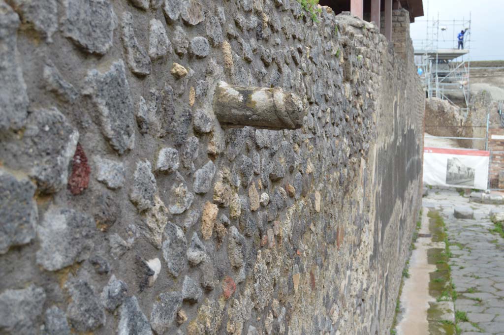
Q: Based on this photo, what's the distance between the grey volcanic stone at <113, 106> and the surface at <8, 204>? (in meters) Reply in plain English.
A: My estimate is 0.33 m.
Q: Give me the direct distance from the surface at <49, 76> to the red stone fragment in wall at <79, 172>. (in meters) Reply in plain English.
A: Roughly 0.23 m in a straight line.
Q: Estimate the distance from the camera to the grey volcanic stone at <113, 106>. (in meters) Reply in plain English.
A: Maybe 1.78 m.
